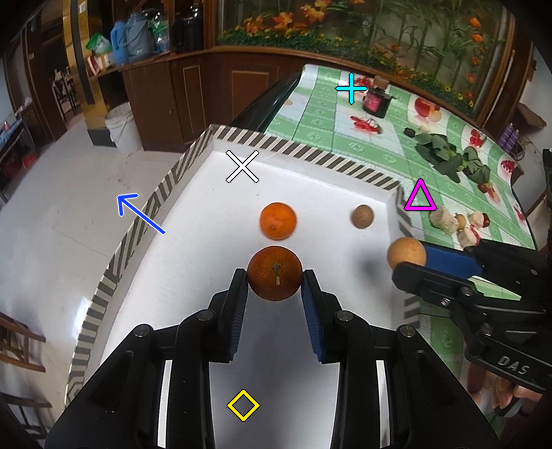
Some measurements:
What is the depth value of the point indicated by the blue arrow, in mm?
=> around 1125 mm
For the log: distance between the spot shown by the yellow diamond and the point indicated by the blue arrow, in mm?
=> around 1457 mm
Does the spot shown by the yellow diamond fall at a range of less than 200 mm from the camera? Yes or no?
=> yes
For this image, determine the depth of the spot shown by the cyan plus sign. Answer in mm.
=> around 437 mm
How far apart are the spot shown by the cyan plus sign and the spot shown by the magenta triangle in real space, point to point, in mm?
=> around 359 mm
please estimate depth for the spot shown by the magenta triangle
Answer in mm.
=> around 254 mm
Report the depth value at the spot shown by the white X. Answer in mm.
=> around 227 mm
